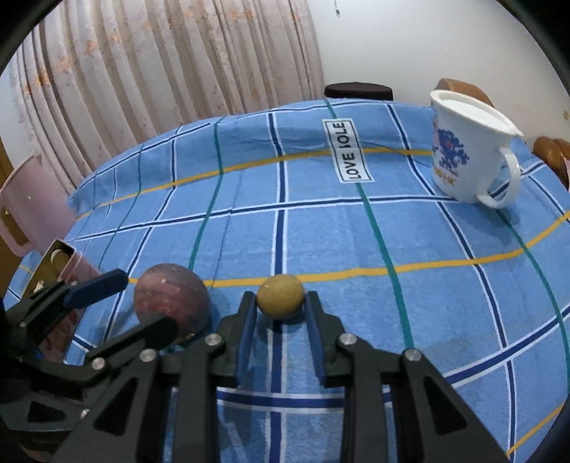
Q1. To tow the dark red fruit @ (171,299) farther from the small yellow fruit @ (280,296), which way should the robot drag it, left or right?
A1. left

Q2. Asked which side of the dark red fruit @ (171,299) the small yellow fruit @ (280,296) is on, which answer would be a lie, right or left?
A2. left

